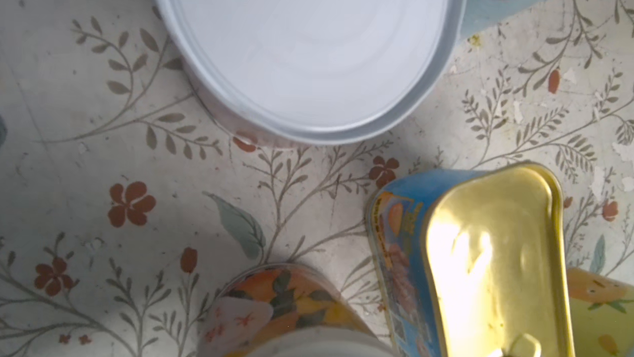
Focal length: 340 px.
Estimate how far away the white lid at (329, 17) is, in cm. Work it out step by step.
True span ~ 6.8 cm
Edge pixels: (164, 17), (446, 17)
Span in pixels = 446 - 164 = 282 px
Distance = focal length * true span / span in pixels = 340 * 6.8 / 282 = 8.2 cm
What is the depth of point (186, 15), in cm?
7.1
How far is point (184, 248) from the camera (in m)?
0.134
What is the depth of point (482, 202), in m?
0.111
